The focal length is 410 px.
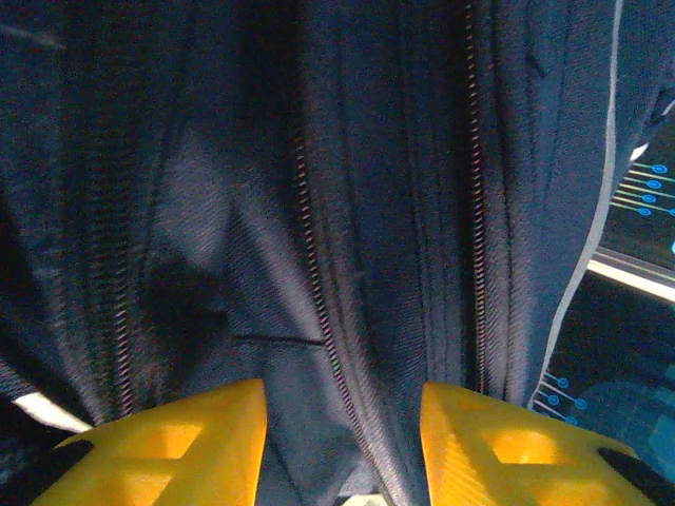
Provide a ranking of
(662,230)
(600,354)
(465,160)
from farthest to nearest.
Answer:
(600,354), (662,230), (465,160)

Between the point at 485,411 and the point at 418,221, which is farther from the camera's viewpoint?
the point at 418,221

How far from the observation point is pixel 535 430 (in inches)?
2.72

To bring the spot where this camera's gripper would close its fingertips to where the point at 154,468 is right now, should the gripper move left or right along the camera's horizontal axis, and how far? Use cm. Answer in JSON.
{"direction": "left", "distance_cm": 2.8}

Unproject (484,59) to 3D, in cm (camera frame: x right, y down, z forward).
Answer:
(2.9, -3.9, 8.1)

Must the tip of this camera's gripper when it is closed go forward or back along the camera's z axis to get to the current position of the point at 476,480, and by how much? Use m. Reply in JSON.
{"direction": "back", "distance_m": 0.036}

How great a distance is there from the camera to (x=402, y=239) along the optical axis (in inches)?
3.82

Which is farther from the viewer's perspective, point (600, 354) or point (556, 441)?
point (600, 354)

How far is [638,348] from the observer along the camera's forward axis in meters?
0.74

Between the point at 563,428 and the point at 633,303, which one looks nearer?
the point at 563,428

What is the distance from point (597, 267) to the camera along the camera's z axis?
809mm

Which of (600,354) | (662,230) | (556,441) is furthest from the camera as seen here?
(600,354)

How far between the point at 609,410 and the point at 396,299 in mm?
812

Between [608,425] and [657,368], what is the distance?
0.440 ft

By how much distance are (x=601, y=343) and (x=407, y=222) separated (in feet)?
2.76

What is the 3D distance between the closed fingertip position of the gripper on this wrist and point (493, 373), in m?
0.04

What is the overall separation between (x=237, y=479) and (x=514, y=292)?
0.08 m

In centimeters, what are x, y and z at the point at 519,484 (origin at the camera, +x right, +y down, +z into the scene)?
(2.5, 3.2, 5.6)

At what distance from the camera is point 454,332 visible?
10.5cm

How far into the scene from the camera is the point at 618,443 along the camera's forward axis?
0.06 meters

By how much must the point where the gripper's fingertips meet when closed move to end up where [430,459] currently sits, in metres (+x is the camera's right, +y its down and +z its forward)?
(0.018, 0.008, -0.009)

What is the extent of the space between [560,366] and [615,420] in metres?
0.12

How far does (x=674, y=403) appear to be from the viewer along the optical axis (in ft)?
2.24

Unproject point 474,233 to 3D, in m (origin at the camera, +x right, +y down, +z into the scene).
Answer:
(0.032, -0.004, 0.096)

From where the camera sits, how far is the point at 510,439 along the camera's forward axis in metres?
0.07

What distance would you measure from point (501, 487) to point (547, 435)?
1.9cm

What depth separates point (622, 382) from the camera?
0.72 m
